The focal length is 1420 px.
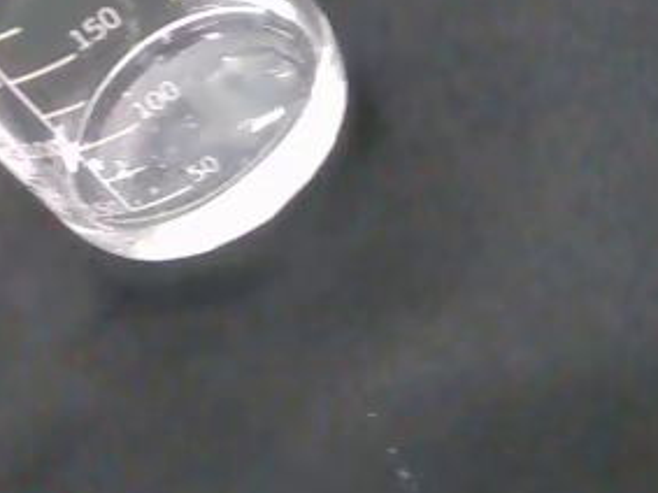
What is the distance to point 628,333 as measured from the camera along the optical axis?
8.29 inches

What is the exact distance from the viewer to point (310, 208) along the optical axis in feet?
0.84

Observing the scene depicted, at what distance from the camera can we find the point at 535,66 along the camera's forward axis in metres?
0.25

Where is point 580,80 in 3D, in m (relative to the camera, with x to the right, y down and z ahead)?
(0.044, -0.029, 0.244)

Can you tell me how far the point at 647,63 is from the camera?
240mm

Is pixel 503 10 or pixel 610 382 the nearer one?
pixel 610 382

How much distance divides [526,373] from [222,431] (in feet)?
0.17

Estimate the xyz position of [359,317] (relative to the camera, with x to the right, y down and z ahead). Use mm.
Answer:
(5, 12, 236)

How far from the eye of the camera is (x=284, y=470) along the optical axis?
0.736 ft

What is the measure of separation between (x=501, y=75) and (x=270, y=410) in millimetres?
73

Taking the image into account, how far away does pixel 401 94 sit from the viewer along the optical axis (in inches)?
10.32

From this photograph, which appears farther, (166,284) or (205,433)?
(166,284)

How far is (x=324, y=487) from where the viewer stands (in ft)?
0.72

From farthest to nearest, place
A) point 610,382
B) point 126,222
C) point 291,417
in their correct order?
point 126,222
point 291,417
point 610,382

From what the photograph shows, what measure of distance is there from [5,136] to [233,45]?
0.132ft

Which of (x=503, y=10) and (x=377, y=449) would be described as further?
(x=503, y=10)

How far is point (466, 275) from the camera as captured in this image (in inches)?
9.09

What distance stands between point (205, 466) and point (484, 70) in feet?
0.28

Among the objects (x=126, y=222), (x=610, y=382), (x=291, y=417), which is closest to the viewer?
(x=610, y=382)

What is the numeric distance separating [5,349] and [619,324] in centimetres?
11.9

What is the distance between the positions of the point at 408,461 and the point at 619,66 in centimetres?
7.9

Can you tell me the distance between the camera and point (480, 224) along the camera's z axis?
236 millimetres

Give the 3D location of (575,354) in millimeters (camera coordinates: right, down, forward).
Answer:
(37, 16, 213)
